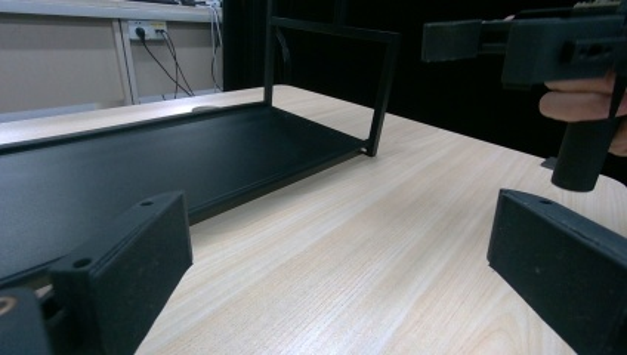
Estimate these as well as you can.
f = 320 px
> Of pixel (55, 99) and pixel (74, 159), which is a longer way from the camera?
Pixel (55, 99)
> Compare pixel (444, 216) with pixel (417, 318): which one is closer to the camera?
Pixel (417, 318)
> Distance of pixel (261, 138) from camera < 300 millimetres? Write 1 for yes and 0 for no.
0
> Tell me if pixel (499, 166) is nearer to the camera than 980 millimetres. Write 1 for yes and 0 for no.
1
> Quick one: depth of pixel (274, 314)? [millimeters] Roughly is fine. Say it as you would aloud.
One hundred seventy-nine millimetres
